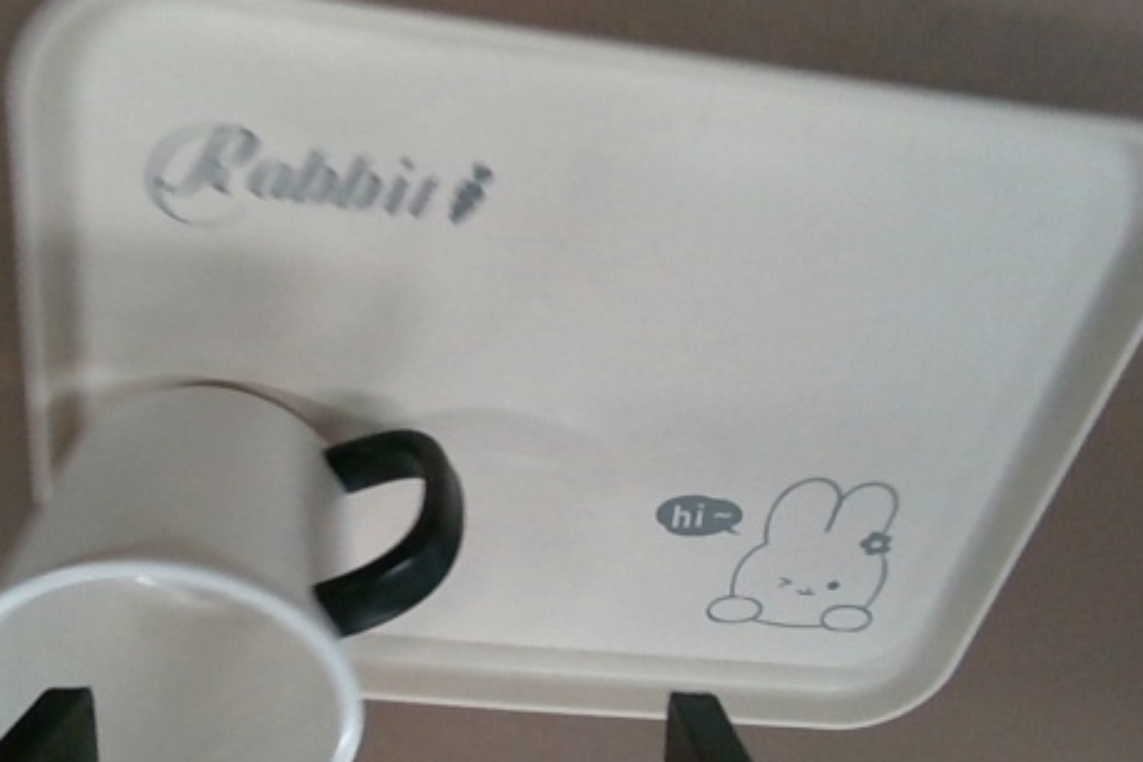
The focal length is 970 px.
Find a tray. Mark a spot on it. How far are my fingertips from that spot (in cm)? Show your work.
Where the fingertips would meet: pixel (380, 744), depth ≈ 16.4 cm
Tray: pixel (763, 344), depth ≈ 27.8 cm
Forward = object depth - fingertip depth = 27.8 - 16.4 = 11.4 cm
Right of the fingertips ≈ 10.3 cm
Down from the fingertips ≈ -7.2 cm
Total distance = sqrt(forward^2 + right^2 + down^2) = sqrt(11.4^2 + 10.3^2 + (-7.2)^2) = 17.0 cm
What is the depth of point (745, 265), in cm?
26.5
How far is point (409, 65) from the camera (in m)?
0.235
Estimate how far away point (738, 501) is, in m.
0.305
